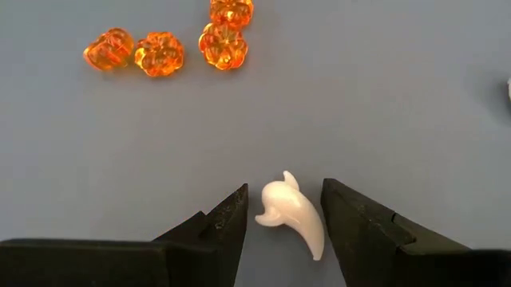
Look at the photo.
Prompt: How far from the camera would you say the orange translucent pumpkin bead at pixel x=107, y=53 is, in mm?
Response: 126 millimeters

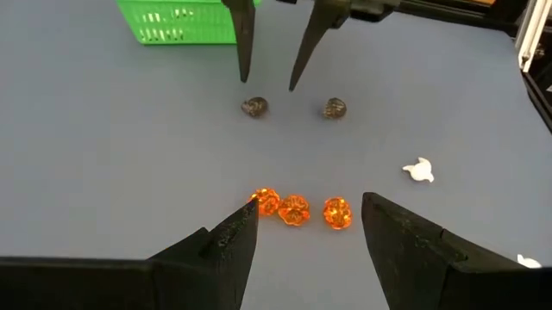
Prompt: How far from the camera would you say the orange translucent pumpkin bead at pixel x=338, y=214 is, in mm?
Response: 206 millimeters

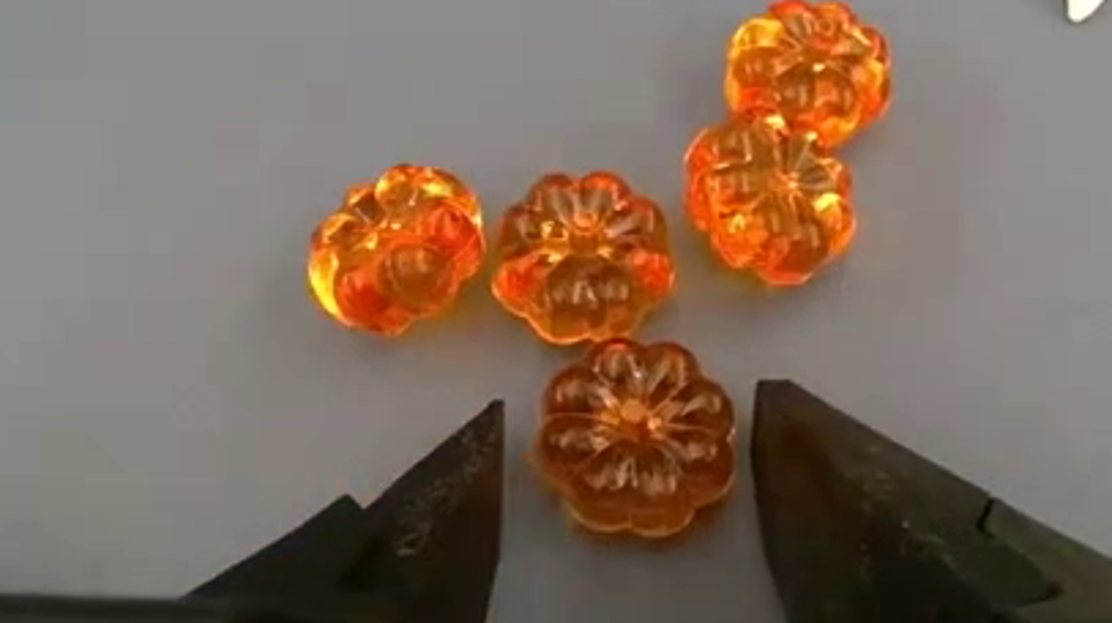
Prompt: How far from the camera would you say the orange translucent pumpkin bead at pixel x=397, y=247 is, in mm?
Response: 114 millimeters

